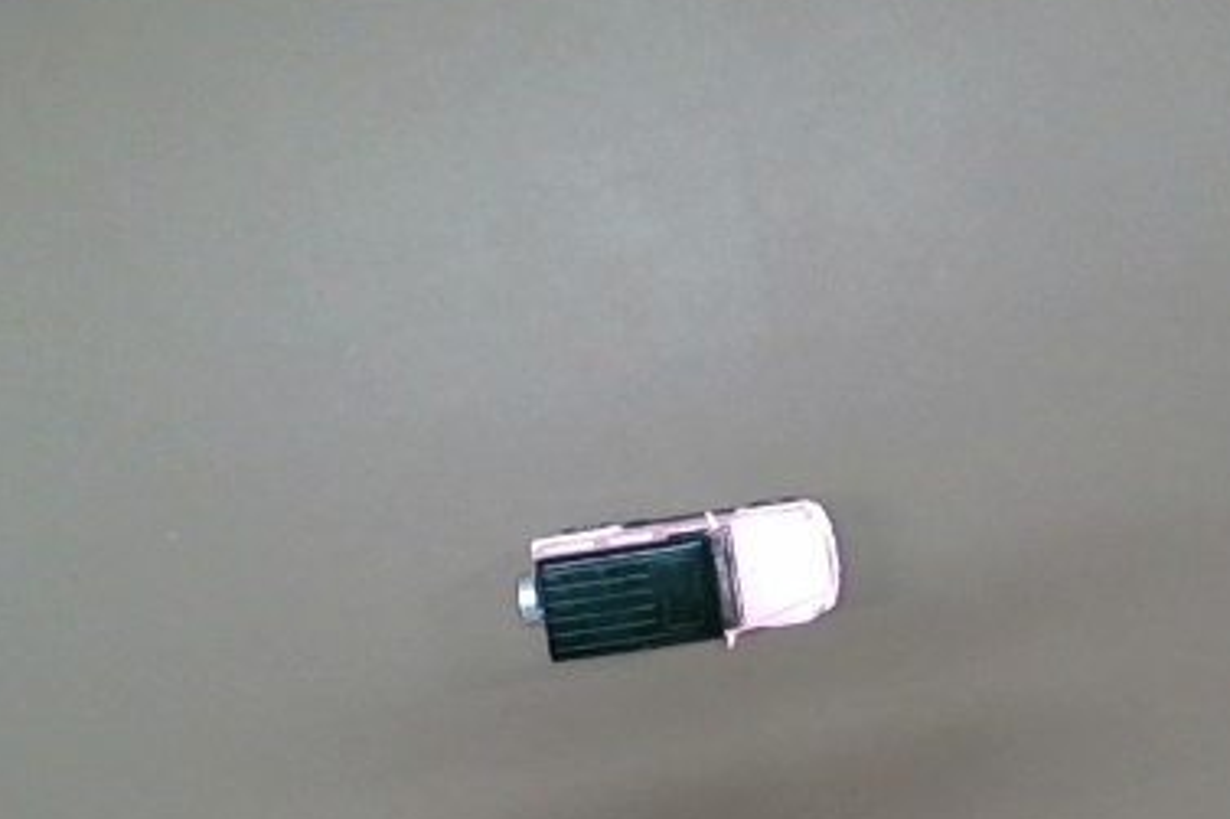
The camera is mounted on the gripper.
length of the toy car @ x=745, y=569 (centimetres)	13.2
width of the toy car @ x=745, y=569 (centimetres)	5.2
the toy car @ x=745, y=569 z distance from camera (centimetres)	52.3
